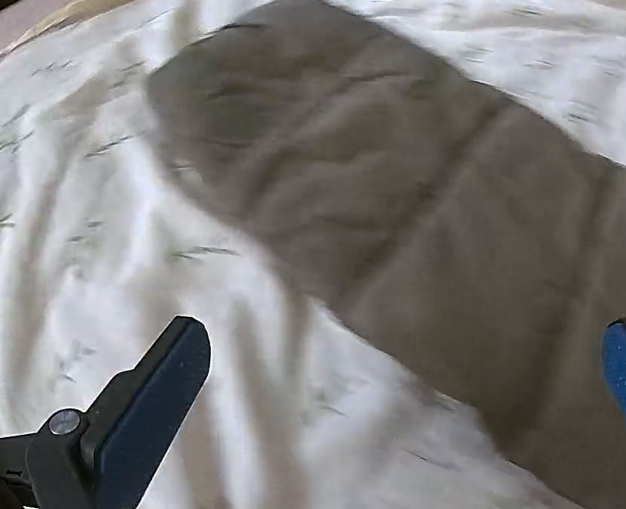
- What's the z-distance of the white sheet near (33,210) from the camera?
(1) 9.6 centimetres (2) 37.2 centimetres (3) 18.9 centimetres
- (3) 18.9 centimetres
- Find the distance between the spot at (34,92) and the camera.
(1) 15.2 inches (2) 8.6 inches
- (2) 8.6 inches
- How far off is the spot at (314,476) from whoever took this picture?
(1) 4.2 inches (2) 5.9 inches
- (2) 5.9 inches
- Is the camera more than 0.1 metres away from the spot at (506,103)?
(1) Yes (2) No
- (1) Yes
